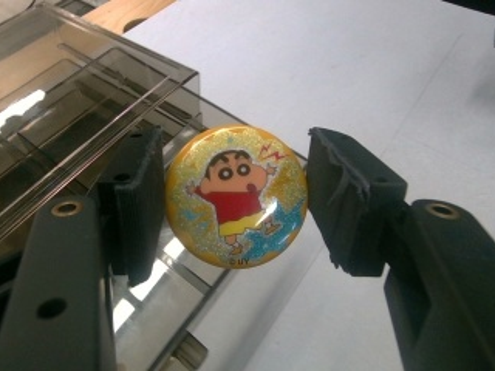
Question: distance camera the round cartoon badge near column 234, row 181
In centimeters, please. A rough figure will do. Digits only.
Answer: 9

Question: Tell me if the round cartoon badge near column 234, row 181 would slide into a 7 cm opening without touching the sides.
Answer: Yes

